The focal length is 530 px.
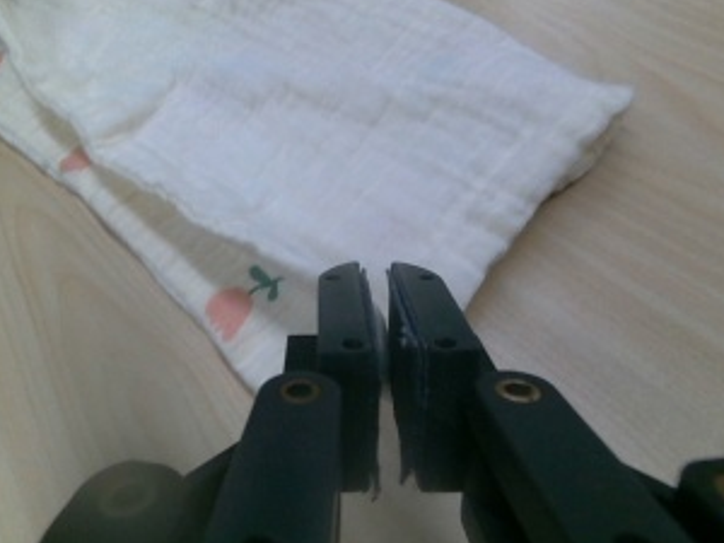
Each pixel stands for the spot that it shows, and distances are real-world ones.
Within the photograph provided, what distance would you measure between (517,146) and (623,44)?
2.49 inches

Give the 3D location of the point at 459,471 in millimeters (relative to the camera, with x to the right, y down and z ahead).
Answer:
(14, 30, 78)

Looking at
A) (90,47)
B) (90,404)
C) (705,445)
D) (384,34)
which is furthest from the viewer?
(90,47)

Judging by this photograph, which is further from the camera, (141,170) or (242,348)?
(141,170)

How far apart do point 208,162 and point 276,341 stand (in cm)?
8.2

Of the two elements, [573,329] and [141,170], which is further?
[141,170]

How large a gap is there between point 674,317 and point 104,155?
0.604 ft

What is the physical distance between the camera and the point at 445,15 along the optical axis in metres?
0.192

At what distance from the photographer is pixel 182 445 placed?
13.3 cm

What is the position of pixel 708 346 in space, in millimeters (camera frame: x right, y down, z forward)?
(82, 18, 130)

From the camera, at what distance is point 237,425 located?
0.437 feet

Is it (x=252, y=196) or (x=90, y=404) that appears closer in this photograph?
(x=90, y=404)

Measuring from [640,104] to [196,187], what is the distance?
0.145m

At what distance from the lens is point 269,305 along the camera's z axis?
5.56 inches

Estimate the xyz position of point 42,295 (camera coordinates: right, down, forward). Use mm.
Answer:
(-104, 8, 163)

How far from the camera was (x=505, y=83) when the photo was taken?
172 millimetres

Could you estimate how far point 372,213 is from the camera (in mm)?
160

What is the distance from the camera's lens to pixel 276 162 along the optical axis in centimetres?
17.7

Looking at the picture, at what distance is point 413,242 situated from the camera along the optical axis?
5.77 inches

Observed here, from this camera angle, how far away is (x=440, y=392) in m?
0.077

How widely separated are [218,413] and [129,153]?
104 mm

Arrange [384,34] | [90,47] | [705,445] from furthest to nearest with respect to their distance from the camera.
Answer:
[90,47]
[384,34]
[705,445]

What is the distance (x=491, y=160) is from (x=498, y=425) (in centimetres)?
11.1
